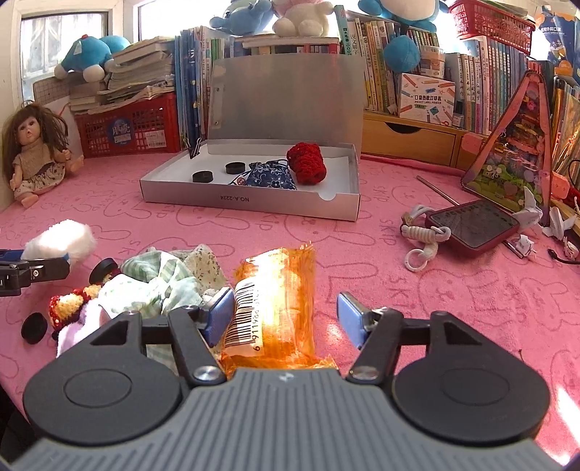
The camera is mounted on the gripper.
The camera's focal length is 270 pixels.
the camera and the surface at (343, 151) more than 24 centimeters apart? Yes or no?

Yes

Tell me how far it is between the surface at (352, 116) and the surface at (467, 36). Give it in centimetres. Number only.

37.5

I need to know if the surface at (344, 140) is closer than 100 centimeters to the camera. Yes or no?

Yes

How far are the surface at (344, 140) and the surface at (252, 88) from each other, in centimetres? Number only.

21.5

which is nearer, the surface at (376, 359) or the surface at (252, 88)

surface at (376, 359)

Are the camera and the surface at (119, 284) separated by more than 10 centimeters? Yes or no?

Yes

How far away from the viewer does the surface at (467, 36) sit, in centimetres? Number only.

38.7

how about the surface at (352, 116), is it farther than 70 centimeters from the camera
Yes or no?

No

